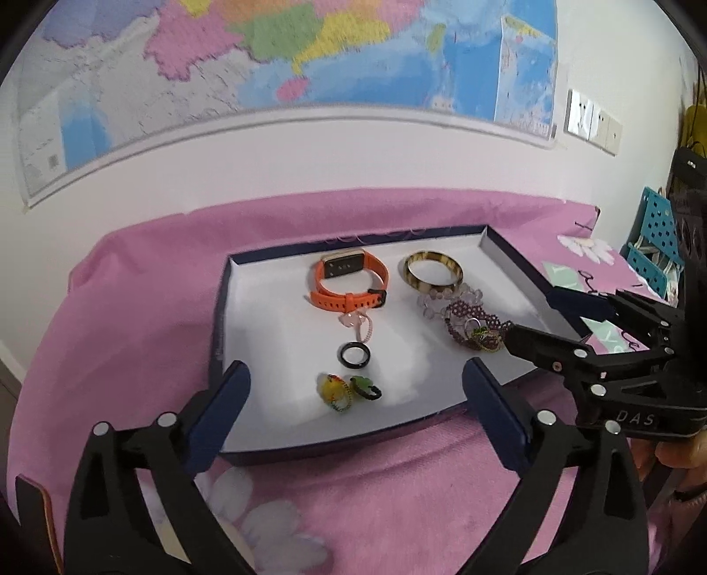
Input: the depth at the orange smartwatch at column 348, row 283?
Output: 25.8 cm or so.
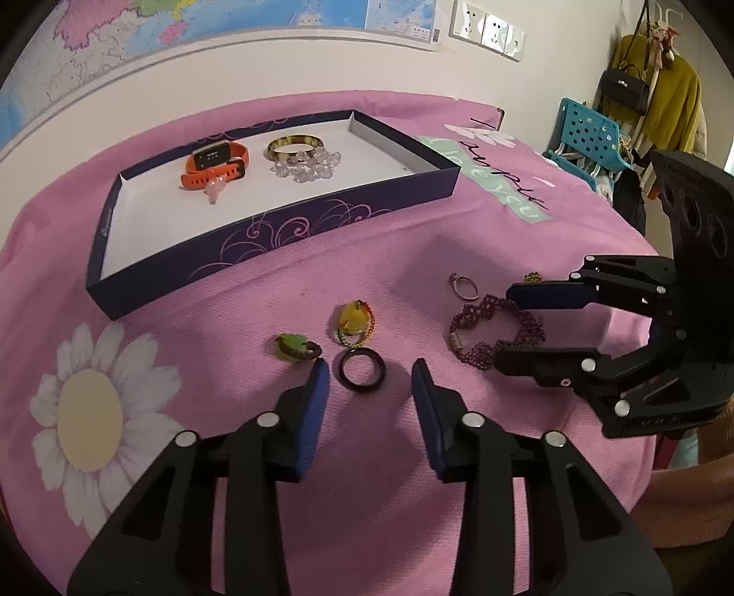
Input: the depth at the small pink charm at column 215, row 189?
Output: 20.9 cm or so.
